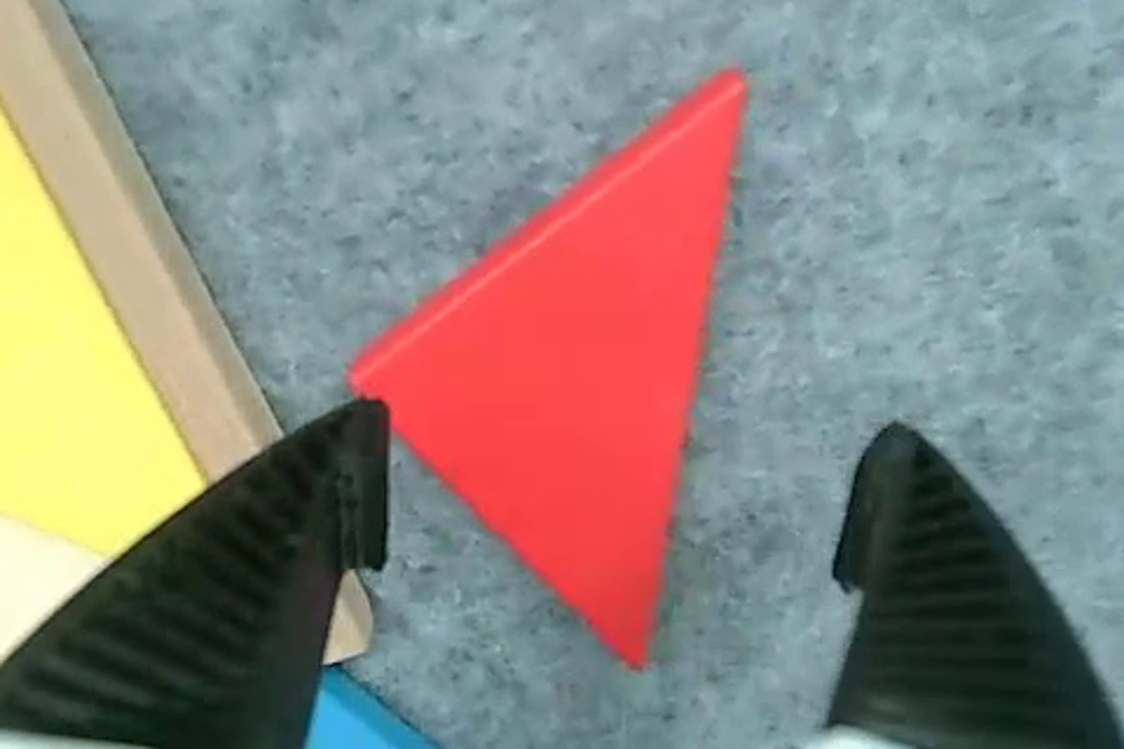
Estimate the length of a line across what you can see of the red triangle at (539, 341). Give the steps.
True size ≈ 4.1 cm
Opposite edges: (406, 318), (697, 369)
Size in pixels = √((697 - 406)² + (369 - 318)²) = 295 px
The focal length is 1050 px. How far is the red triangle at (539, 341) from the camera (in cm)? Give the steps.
Depth = focal length × true size / size in pixels = 1050 × 4.1 / 295 = 14.6 cm
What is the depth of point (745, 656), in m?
0.174
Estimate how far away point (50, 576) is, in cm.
17.3
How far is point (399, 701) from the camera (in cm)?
18.2
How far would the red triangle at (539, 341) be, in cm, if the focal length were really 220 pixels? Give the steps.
Depth = focal length × true size / size in pixels = 220 × 4.1 / 295 = 3.1 cm
